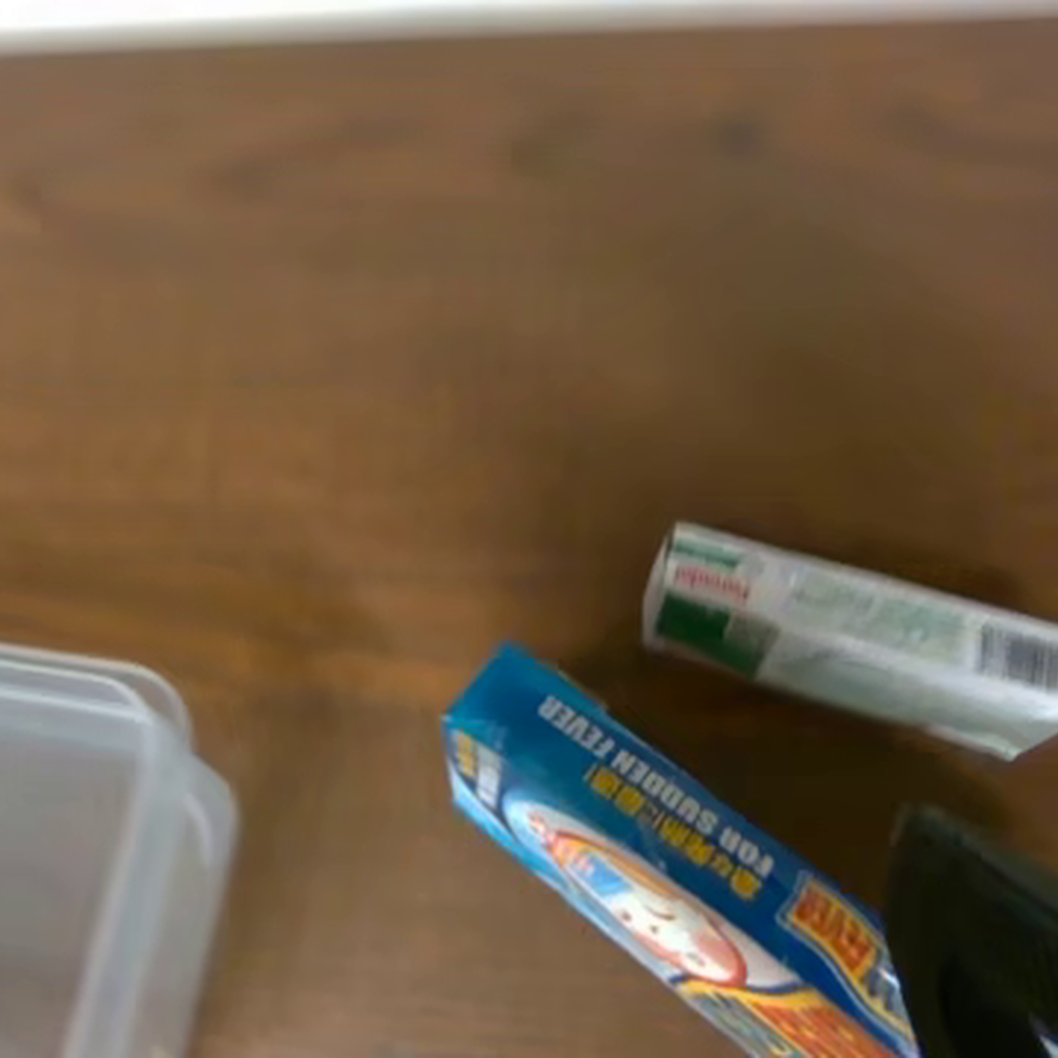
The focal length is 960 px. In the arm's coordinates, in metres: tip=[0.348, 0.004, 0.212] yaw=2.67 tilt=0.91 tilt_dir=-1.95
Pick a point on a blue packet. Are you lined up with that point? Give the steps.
Blue packet: at (747, 930)
Where the gripper would land, going straight down: (503, 971)
Error right in the picture ~ 0.055 m
Error up in the picture ~ 0.003 m
Picture right, in the arm's axes = (cos(yaw), sin(yaw)) = (cos(2.67), sin(2.67)) = (-0.891, 0.454)
Picture up, in the arm's axes = (-sin(yaw), cos(yaw)) = (-0.454, -0.891)
Move = error right * picture right + error up * picture up = 0.055 * (-0.891, 0.454) + 0.003 * (-0.454, -0.891) = (-0.050, 0.022) m
Target = tip + move = (0.348, 0.004) + (-0.050, 0.022) = (0.298, 0.026) m
Distance to move = sqrt((-0.050)**2 + 0.022**2) = 0.055 m
Lined up (within 0.02 m)? 0.055 >= 0.02, so no
